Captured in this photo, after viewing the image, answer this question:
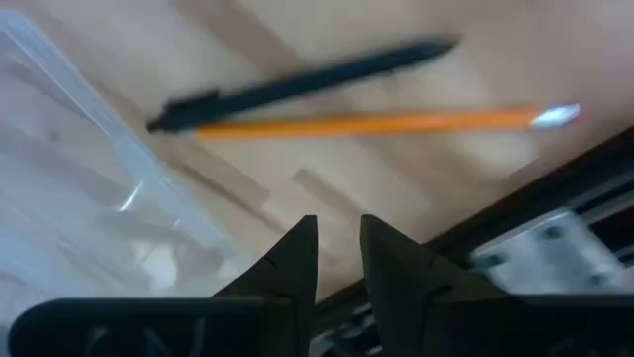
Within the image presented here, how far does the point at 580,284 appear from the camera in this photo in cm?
18.4

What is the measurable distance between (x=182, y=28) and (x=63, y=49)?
57mm

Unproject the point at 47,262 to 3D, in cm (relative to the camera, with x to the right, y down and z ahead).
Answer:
(-20.7, 6.6, 24.7)

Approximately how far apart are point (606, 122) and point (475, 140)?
0.188ft

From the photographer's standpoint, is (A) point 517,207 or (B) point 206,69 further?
(A) point 517,207

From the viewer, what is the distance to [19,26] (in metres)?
0.14

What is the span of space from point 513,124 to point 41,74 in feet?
0.73

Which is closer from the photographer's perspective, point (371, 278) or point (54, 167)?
point (371, 278)

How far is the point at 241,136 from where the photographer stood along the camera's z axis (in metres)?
0.17

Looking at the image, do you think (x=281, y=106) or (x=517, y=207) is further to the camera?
(x=517, y=207)

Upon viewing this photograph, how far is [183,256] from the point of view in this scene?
0.762 ft

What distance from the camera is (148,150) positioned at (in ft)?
0.57

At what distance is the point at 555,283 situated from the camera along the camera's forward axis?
0.18 meters

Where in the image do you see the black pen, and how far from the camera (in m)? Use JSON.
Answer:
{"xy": [296, 81], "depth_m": 0.143}

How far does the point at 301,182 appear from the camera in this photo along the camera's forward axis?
7.15 inches

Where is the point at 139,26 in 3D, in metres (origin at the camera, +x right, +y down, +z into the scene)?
(-0.074, -0.063, 0.134)

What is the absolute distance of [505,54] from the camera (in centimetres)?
13.2

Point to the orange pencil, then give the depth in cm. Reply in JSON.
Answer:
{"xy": [367, 125], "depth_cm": 15.5}

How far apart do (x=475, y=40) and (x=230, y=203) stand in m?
0.15
